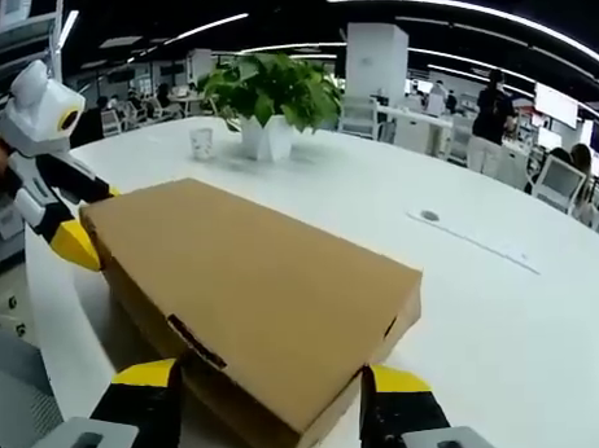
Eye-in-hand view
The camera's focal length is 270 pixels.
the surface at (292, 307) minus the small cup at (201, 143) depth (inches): -23.6
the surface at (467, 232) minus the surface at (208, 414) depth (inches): 11.2
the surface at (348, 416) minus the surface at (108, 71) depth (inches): -166.0
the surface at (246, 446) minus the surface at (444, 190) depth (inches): -19.1
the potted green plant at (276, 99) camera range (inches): 23.8
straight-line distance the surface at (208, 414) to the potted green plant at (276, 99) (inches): 24.7
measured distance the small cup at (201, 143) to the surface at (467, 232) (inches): 27.4
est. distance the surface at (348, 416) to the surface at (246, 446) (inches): 3.1
